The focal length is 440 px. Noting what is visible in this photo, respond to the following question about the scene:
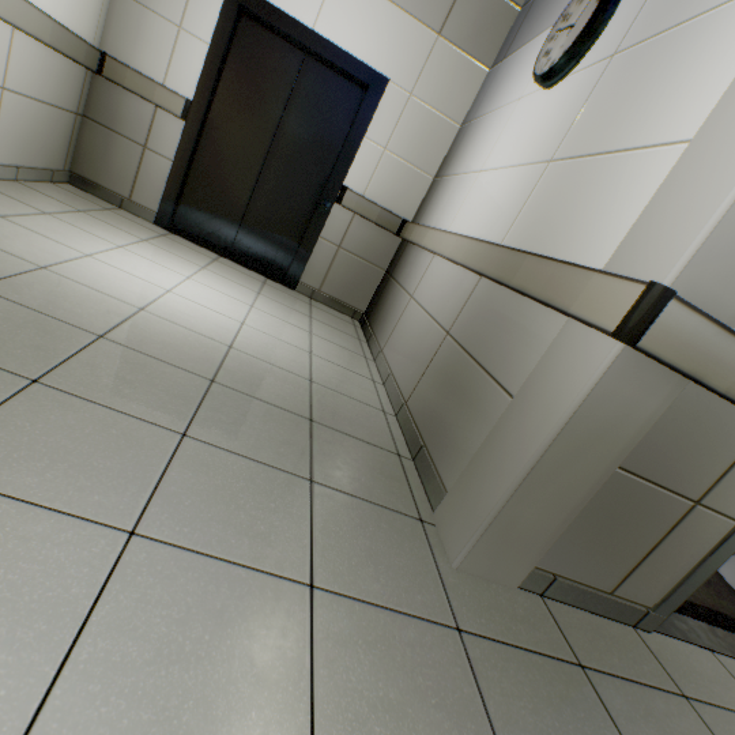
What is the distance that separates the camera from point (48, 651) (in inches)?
29.7

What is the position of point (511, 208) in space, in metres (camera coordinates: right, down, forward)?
(0.79, -0.87, 2.51)

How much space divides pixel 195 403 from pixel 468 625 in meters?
1.29

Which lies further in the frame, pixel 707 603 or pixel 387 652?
pixel 707 603

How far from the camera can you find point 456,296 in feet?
8.84

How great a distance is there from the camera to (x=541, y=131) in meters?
2.58

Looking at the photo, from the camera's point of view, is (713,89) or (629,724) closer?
(629,724)

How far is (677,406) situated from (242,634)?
1.49m

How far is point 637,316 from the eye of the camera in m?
1.31

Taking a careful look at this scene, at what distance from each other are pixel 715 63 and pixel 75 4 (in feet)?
13.4

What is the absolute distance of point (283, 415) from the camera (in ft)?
6.64

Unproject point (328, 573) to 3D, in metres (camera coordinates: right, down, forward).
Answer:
(-0.12, 0.62, 1.27)

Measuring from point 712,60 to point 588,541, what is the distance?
171cm

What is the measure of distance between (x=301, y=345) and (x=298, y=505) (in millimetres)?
1763

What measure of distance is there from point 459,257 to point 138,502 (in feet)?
7.42

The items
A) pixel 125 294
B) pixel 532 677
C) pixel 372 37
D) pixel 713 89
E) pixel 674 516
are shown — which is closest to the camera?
pixel 532 677

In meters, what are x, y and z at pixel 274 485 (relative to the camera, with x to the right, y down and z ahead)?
(-0.33, 0.42, 1.52)

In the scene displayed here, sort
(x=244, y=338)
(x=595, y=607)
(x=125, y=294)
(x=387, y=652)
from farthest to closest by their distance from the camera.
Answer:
(x=244, y=338) > (x=125, y=294) > (x=595, y=607) > (x=387, y=652)

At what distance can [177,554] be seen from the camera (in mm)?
1072

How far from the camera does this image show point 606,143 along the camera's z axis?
1.92m

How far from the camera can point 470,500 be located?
168 cm

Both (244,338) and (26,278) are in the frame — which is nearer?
(26,278)

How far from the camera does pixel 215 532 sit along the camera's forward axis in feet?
3.93
